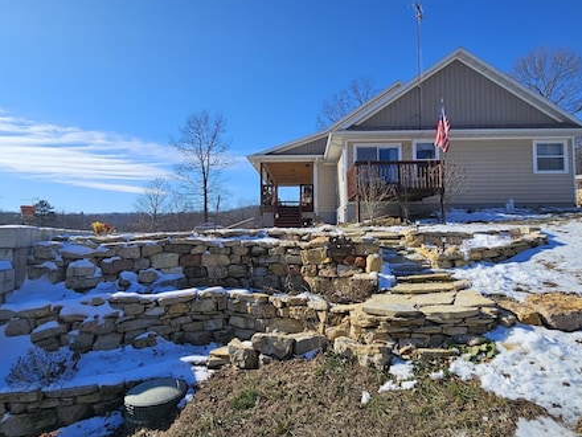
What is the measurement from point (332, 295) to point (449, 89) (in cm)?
1119

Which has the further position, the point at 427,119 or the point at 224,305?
the point at 427,119

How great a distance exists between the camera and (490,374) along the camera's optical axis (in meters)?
3.19

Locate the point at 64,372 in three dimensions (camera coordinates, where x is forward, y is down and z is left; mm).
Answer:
(4708, 1961, 2882)

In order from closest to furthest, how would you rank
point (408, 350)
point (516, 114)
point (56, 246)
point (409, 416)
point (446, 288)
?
point (409, 416), point (408, 350), point (446, 288), point (56, 246), point (516, 114)

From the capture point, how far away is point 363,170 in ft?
37.0

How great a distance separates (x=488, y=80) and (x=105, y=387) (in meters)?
14.7

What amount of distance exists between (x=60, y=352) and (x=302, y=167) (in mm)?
13137

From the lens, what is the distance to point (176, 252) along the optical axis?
6455mm

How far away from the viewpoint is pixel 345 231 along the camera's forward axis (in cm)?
837

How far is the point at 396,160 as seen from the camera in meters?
11.9

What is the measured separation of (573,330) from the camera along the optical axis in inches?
147

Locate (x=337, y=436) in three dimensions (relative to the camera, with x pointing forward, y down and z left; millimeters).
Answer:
(2885, 1712, -369)

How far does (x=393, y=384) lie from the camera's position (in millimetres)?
3340

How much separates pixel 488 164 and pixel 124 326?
12.3 metres

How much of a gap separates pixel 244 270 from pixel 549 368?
4598mm

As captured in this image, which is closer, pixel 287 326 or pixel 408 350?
pixel 408 350

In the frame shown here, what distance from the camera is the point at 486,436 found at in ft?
8.37

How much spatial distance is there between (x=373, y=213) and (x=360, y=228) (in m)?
1.79

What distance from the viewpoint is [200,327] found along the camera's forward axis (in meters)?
5.76

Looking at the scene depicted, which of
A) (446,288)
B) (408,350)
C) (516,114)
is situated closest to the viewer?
(408,350)

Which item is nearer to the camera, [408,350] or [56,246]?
[408,350]

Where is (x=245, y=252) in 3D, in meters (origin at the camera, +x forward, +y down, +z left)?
(6.52, 0.60, 0.81)
